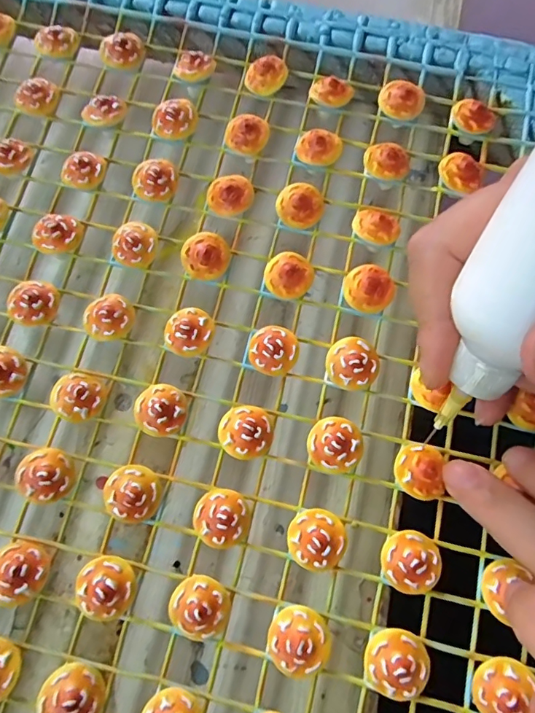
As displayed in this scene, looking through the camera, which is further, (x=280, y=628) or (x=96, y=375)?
(x=96, y=375)

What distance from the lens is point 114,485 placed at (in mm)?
164

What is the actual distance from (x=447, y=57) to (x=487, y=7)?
1.802m

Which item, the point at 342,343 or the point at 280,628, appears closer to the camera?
the point at 280,628

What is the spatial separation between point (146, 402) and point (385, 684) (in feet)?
0.403

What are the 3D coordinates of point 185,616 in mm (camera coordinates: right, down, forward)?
(-27, 85, 150)

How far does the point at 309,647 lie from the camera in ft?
0.480

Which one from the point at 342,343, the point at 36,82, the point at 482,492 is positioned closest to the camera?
the point at 482,492

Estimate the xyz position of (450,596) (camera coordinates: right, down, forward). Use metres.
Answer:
(0.062, 0.082, 0.157)

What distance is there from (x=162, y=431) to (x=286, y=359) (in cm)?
5.3

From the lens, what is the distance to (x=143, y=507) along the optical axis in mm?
164

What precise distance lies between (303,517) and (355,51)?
0.695ft

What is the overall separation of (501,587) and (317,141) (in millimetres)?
184

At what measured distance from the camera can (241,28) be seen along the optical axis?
0.735 ft

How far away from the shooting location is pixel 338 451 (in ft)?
0.539

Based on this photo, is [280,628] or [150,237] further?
[150,237]

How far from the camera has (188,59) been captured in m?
0.209

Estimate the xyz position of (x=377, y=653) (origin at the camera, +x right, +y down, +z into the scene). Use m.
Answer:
(0.035, 0.095, 0.148)

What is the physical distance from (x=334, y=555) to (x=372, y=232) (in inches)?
4.90

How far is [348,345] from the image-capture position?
176 millimetres

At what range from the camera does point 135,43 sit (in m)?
0.216

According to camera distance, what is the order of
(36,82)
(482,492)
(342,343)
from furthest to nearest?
(36,82)
(342,343)
(482,492)

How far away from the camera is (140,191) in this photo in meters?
0.199
